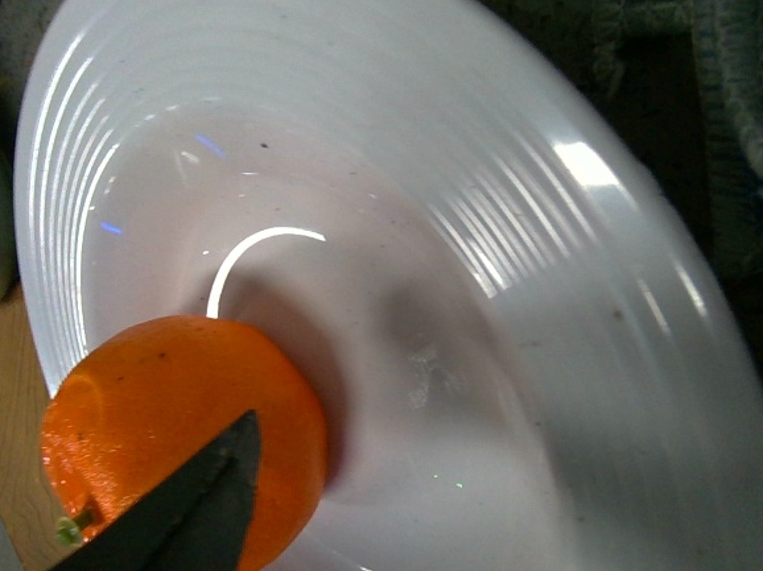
**Question:** How far from the camera would you say the orange is (cm)? A rough figure will do.
**Answer:** approximately 12 centimetres

**Question:** Determine the lateral and vertical displacement of the end effector required to align it with the plate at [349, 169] in the gripper frame. Measure in cm. A rough figure will do.
**Answer:** 2 centimetres left, 4 centimetres up

**Question:** Left or right of the gripper: the orange?
**Answer:** left

